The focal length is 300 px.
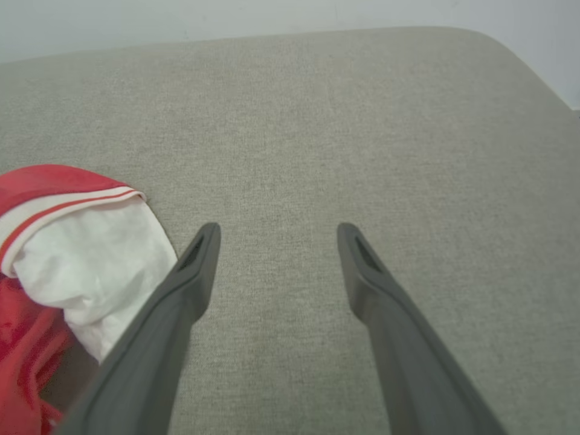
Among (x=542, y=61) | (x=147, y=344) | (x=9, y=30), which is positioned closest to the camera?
(x=147, y=344)

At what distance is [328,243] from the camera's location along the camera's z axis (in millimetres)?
201

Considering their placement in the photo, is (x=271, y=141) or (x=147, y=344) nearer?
(x=147, y=344)

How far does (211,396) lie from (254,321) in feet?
0.146

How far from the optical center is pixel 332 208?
0.215m

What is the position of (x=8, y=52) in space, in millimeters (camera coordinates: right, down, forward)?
(-534, -314, 503)

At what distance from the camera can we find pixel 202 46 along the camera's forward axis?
0.369 meters

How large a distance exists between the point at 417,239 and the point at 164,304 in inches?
6.92

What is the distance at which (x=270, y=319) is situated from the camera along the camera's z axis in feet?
0.577

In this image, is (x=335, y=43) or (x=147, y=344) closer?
(x=147, y=344)

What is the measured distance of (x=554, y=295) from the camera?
18.5 cm

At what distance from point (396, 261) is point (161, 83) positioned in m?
0.290

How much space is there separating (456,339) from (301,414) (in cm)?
9.8

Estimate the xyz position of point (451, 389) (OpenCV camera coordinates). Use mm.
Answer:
(31, 33, 58)

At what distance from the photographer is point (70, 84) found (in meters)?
0.313

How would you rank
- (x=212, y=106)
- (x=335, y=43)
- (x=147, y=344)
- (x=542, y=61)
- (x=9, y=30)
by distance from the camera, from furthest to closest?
1. (x=542, y=61)
2. (x=9, y=30)
3. (x=335, y=43)
4. (x=212, y=106)
5. (x=147, y=344)

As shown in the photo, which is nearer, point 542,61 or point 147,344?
point 147,344

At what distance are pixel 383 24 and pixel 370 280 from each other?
609mm

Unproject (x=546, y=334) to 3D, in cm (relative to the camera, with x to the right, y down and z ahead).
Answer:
(15.0, 6.8, 17.3)

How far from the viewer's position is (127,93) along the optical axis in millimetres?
296

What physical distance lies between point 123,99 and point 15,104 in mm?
129

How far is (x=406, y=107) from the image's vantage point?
0.281 m

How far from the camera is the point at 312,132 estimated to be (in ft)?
0.843
